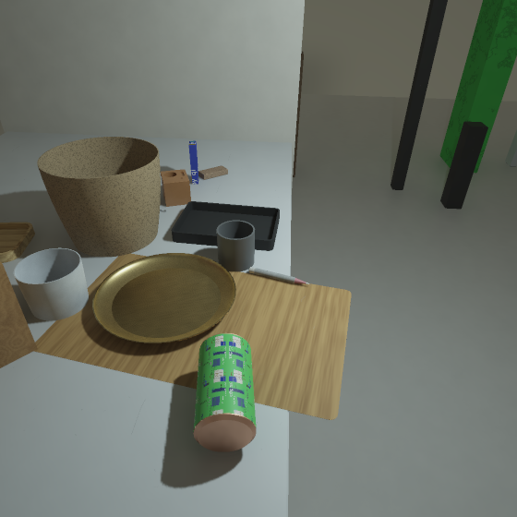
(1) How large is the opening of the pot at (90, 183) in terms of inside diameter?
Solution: 200 mm.
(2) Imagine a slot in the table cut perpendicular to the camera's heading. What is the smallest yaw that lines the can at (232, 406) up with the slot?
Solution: 86°.
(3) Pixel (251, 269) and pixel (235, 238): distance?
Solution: 76 mm.
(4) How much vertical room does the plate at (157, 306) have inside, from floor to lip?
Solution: 16 mm.
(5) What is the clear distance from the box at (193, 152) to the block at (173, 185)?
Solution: 41 mm.
